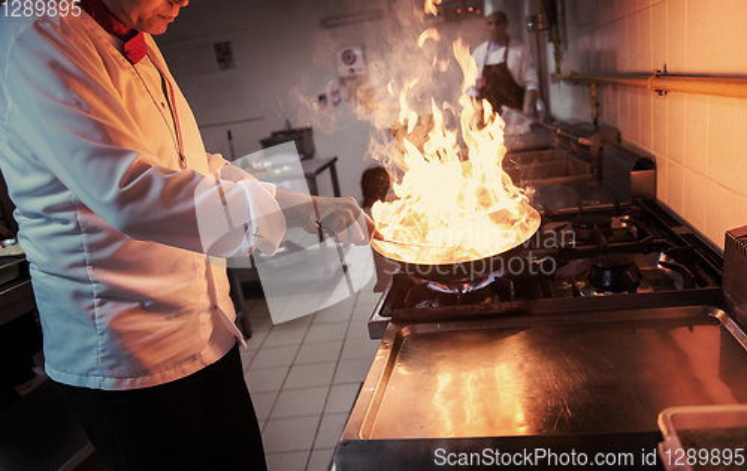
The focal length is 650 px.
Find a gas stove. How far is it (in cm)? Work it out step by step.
Location: (572, 269)
Edge pixels: (378, 305), (719, 254)
Span in the image = sqrt((719 - 378)^2 + (305 - 254)^2) = 345 px
Real span: about 67.3 cm
Distance = focal length * real span / span in the image = 650 * 67.3 / 345 = 126.8 cm
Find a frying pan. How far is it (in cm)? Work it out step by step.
Location: (459, 266)
Edge pixels: (399, 269), (538, 229)
Span in the image = sqrt((538 - 399)^2 + (269 - 229)^2) = 145 px
Real span: about 26.5 cm
Distance = focal length * real span / span in the image = 650 * 26.5 / 145 = 118.8 cm
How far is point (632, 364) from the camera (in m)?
0.985
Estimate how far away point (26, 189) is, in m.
1.086
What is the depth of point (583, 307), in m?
1.126
